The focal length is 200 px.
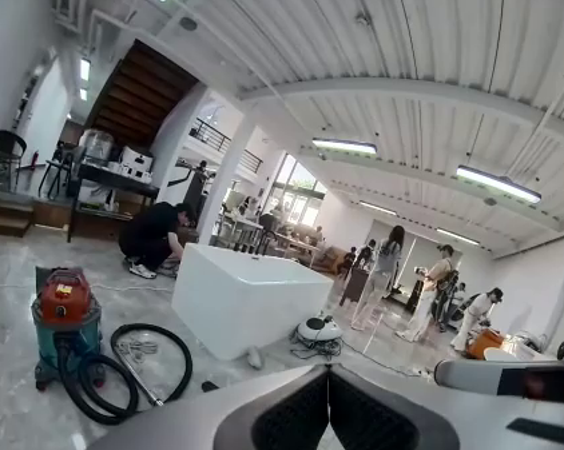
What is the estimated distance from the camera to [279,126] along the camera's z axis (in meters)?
4.20

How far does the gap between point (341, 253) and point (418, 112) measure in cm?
399.6

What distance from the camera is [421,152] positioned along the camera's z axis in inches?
106.43

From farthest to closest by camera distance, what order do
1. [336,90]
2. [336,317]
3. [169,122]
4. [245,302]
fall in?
[169,122], [336,317], [336,90], [245,302]

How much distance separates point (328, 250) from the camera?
18.348 feet

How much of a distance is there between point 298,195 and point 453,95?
14.920ft

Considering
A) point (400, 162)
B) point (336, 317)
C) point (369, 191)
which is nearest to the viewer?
point (336, 317)

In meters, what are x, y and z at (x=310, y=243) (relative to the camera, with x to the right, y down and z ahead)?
(0.771, 0.501, 5.485)

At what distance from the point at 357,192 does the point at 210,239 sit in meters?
3.90

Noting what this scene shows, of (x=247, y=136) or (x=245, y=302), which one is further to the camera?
(x=247, y=136)

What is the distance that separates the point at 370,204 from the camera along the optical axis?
5.14m

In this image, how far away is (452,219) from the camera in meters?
4.08

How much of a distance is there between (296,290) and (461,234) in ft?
16.20

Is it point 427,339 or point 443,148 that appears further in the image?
point 427,339

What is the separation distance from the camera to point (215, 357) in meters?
1.15

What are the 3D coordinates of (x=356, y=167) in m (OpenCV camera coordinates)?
(1.643, -1.369, 4.466)

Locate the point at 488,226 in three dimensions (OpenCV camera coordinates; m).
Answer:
(4.647, -0.220, 3.228)

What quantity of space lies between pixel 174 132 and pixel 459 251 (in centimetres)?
710.2

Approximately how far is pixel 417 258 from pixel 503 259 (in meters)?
2.52

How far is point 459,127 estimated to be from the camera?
5.986ft

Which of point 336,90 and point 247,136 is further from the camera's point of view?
point 247,136

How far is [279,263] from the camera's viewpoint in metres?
2.21

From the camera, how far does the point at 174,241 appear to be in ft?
6.65
